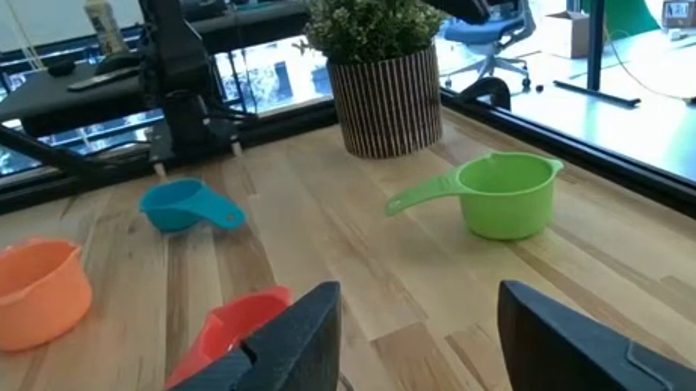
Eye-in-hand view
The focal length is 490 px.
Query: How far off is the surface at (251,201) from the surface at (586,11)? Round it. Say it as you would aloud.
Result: Three hundred seventy centimetres.
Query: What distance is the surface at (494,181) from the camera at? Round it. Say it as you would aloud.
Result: Forty-two centimetres.
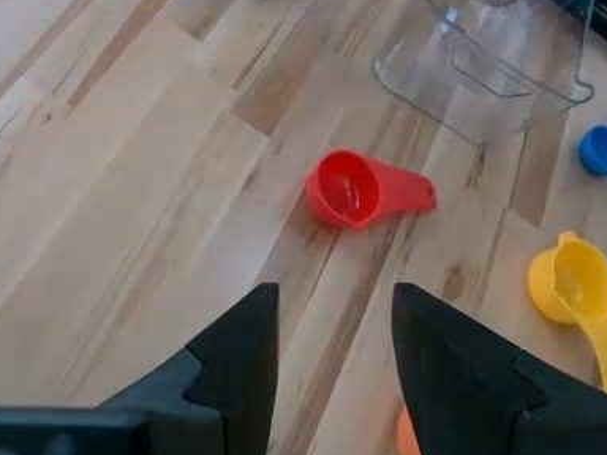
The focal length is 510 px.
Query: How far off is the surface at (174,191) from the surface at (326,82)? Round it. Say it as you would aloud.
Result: Eighteen centimetres.
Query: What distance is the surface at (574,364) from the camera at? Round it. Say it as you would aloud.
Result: Forty-six centimetres.
